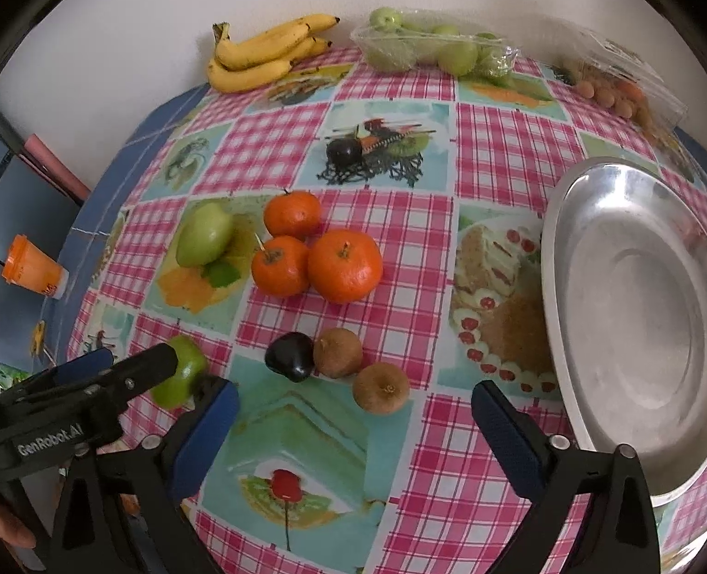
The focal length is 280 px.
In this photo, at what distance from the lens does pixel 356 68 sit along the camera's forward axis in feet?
0.91

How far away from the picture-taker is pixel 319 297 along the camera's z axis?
0.546 ft

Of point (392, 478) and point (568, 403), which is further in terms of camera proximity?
point (392, 478)

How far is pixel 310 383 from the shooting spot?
0.15 m

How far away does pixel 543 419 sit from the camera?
11.1 cm

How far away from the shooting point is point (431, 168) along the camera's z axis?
18.6 centimetres

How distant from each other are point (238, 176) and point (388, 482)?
0.26 meters

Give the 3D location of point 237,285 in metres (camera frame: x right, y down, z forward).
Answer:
(-0.080, -0.002, 0.184)

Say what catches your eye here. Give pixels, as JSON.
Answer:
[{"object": "bagged brown fruits", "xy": [607, 94]}]

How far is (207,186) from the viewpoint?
23.8cm

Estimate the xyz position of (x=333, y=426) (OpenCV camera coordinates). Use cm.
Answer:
(-1.0, 7.3, 13.5)

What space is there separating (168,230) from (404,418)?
262 millimetres

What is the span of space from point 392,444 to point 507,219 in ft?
0.49

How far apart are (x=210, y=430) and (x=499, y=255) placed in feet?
0.55

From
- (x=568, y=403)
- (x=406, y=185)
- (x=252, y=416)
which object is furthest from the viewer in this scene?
(x=406, y=185)

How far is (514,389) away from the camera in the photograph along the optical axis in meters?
0.12

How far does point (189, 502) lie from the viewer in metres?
0.13

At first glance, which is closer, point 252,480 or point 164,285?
point 252,480
